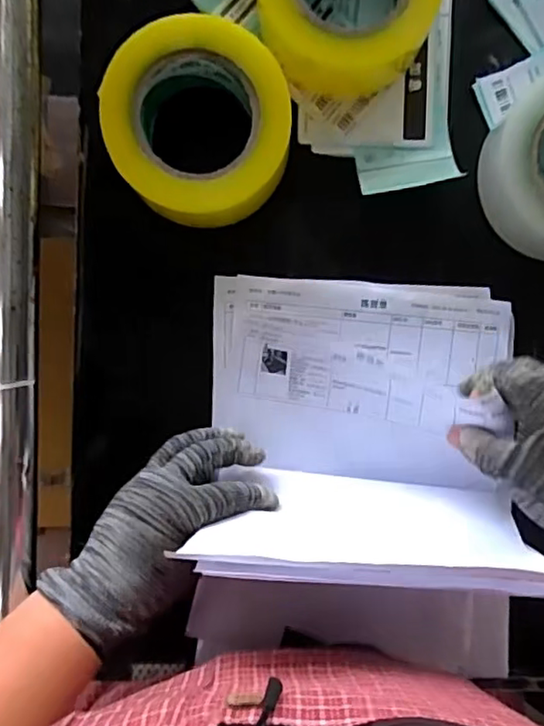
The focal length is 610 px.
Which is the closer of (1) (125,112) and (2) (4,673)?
(2) (4,673)

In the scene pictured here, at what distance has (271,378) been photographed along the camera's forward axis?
461 millimetres

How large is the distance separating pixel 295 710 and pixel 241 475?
0.696 ft

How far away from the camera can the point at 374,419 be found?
452 mm

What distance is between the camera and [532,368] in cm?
39.5

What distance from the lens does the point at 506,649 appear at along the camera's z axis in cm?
46.4

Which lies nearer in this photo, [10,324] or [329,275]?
[10,324]

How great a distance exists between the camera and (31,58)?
0.402 m

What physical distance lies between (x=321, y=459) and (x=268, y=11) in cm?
31.6

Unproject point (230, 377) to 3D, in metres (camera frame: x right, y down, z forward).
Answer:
(-0.030, 0.013, 0.465)

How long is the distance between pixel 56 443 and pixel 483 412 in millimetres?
308

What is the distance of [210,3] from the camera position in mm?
468

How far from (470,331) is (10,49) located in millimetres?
353

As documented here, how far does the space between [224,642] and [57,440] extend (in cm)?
20.3

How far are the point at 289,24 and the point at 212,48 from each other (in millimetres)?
63

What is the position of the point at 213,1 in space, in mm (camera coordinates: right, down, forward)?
(-41, -256, 469)

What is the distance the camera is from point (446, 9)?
468 millimetres

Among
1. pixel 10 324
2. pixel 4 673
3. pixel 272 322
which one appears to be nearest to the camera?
pixel 4 673

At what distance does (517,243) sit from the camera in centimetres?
44.7

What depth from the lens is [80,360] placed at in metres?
0.470

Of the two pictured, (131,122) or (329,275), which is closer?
(131,122)

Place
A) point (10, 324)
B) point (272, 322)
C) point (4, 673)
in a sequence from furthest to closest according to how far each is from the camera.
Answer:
1. point (272, 322)
2. point (10, 324)
3. point (4, 673)

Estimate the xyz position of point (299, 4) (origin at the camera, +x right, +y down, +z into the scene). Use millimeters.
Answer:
(20, -236, 431)
